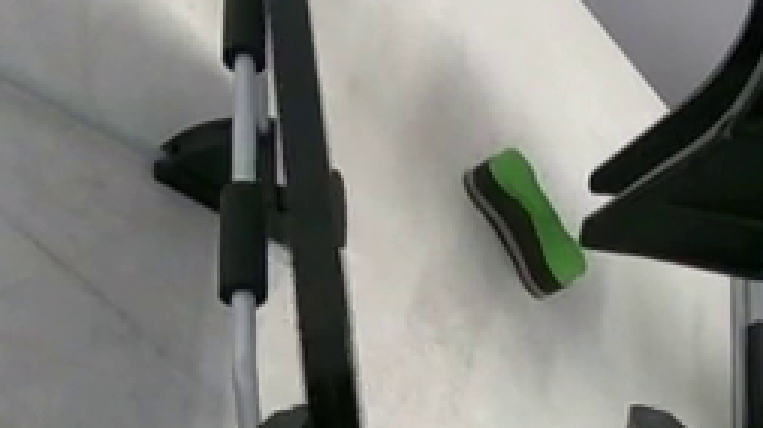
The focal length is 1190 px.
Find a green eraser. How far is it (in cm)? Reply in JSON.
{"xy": [508, 191], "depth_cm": 55.7}
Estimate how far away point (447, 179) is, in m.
0.556
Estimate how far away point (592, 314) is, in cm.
61.1
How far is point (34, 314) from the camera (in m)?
0.335
